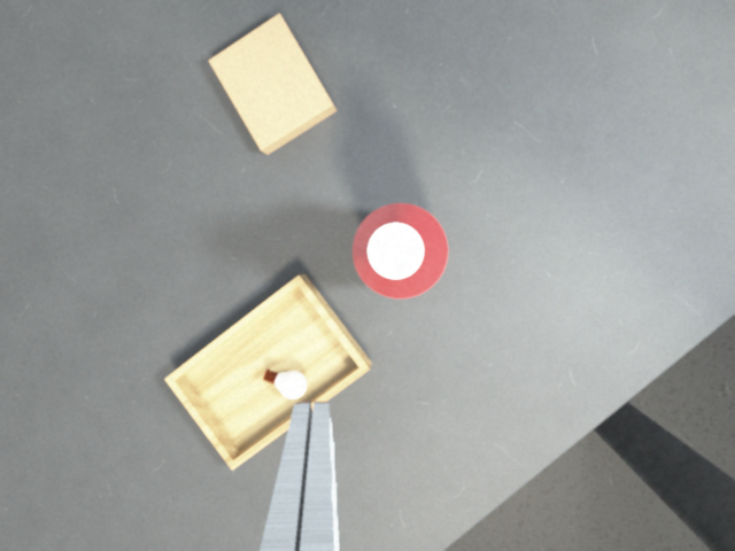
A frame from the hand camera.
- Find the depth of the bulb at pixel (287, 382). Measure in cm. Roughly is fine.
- About 45 cm from the camera.
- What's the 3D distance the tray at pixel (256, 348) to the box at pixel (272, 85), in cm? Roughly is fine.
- It comes to 24 cm.
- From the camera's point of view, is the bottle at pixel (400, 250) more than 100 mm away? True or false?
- True
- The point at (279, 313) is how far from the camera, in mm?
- I'd estimate 473 mm.
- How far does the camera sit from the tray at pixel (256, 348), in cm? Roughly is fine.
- Maybe 48 cm.
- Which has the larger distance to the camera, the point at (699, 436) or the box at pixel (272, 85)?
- The point at (699, 436) is the more distant one.
